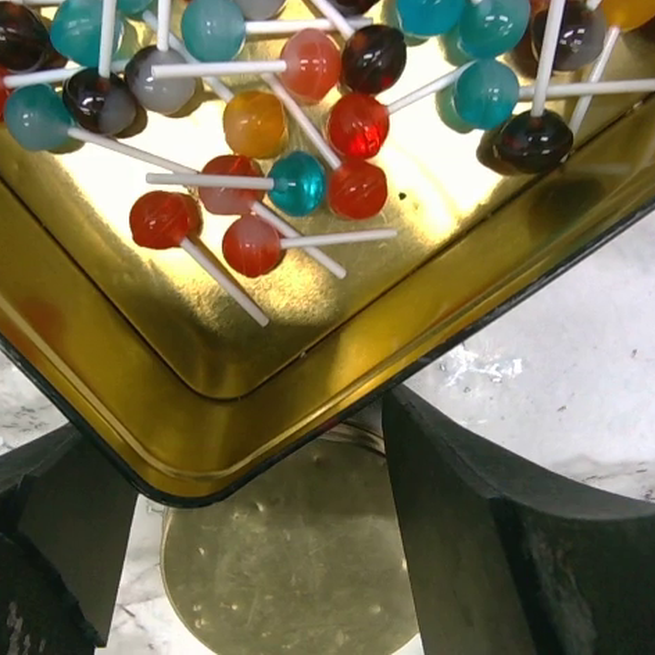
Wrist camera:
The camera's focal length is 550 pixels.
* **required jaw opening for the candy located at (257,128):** 0.6 inches
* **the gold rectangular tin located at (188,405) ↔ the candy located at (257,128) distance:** 2.7 inches
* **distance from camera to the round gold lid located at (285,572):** 6.0 inches
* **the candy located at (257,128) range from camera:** 4.7 inches
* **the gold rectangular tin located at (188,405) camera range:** 5.4 inches
